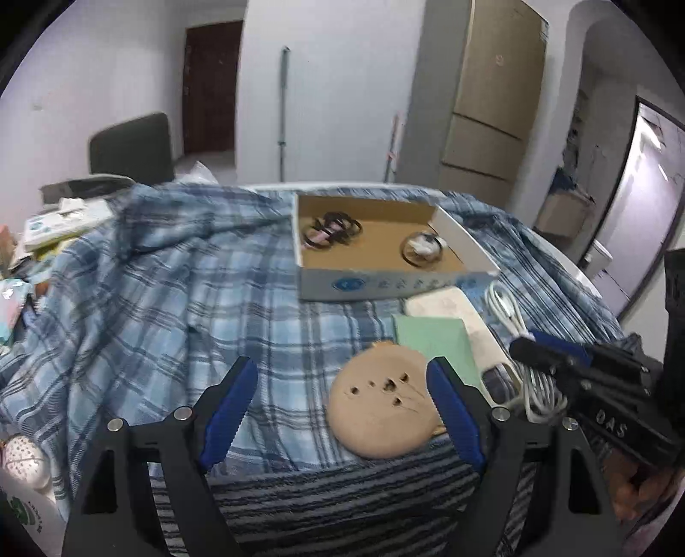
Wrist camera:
(1) Is distance camera to point (195, 396) smaller than 70 mm? Return a boolean.
Solution: false
(2) How much is the distance from point (329, 424) to point (195, 396)? No need to be exact.
Solution: 104 mm
(3) Point (376, 244) farther than point (389, 299) by? No need to be exact.
Solution: 85 mm
(4) What's the length of the vector from point (152, 107) to point (286, 423)? No need to be exact.
Solution: 3431 mm
(5) How far away from the viewer does point (438, 319) sit? No need to be exact.
Solution: 221 mm
(6) So how far away from us is point (329, 424) in this picture? No need to be exact.
Solution: 164 mm
(7) Where along the depth axis is point (152, 107), counting from the camera? No need to be exact.
Solution: 1831 mm
